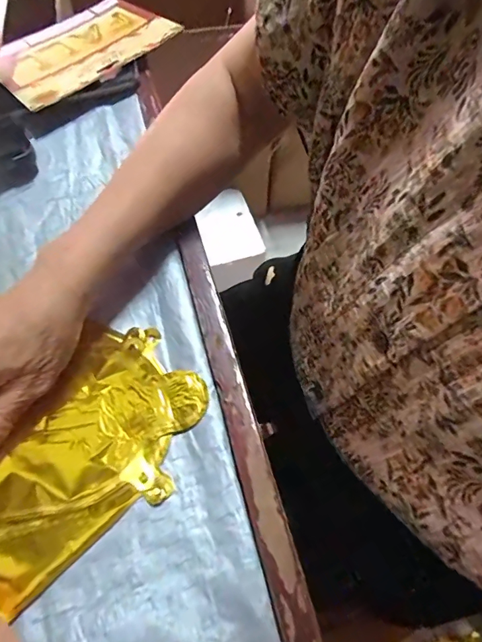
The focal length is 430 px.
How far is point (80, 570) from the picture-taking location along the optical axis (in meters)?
0.256

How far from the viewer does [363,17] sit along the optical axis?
0.230 m

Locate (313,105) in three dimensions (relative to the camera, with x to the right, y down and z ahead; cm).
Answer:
(5.4, -16.1, 31.8)

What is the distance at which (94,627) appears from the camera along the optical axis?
24.4 centimetres

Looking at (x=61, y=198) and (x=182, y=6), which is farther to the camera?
(x=182, y=6)

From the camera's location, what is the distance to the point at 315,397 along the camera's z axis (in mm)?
330

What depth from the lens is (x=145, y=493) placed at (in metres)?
0.272

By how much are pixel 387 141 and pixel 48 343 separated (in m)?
0.245

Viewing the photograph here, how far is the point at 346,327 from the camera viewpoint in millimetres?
272

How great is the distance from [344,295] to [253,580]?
0.177 metres

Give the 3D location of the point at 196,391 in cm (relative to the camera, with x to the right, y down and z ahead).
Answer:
(-3.1, 4.9, 29.8)

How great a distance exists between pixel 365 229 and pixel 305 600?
213mm

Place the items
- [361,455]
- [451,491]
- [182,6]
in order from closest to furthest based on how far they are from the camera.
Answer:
[451,491] → [361,455] → [182,6]

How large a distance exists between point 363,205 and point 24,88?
1.271ft

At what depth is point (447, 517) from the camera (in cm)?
22.2

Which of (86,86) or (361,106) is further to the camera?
(86,86)

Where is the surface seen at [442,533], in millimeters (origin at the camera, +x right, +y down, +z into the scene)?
(103, 109, 224)

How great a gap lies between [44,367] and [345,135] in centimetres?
24.3

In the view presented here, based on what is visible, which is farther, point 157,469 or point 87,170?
point 87,170

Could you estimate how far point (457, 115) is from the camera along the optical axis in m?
0.193

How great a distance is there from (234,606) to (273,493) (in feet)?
0.212

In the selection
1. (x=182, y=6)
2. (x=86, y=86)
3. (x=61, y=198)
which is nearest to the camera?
(x=61, y=198)

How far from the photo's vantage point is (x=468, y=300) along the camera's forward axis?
0.191 m
